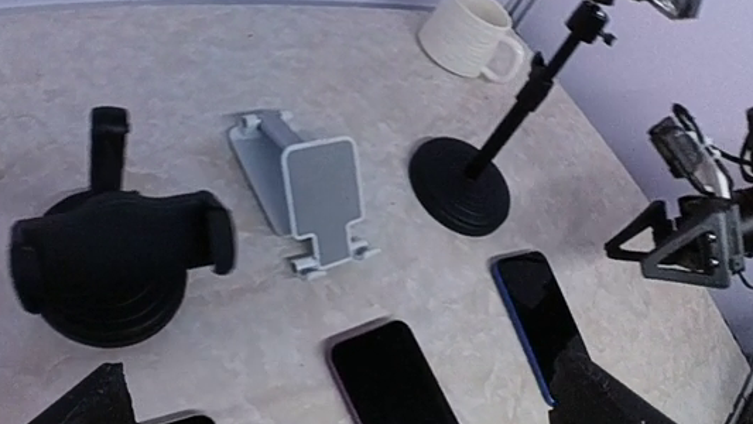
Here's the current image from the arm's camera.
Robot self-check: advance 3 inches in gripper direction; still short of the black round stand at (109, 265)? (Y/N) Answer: N.
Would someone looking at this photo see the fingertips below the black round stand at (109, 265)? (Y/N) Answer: Y.
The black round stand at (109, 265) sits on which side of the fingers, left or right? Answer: Left.
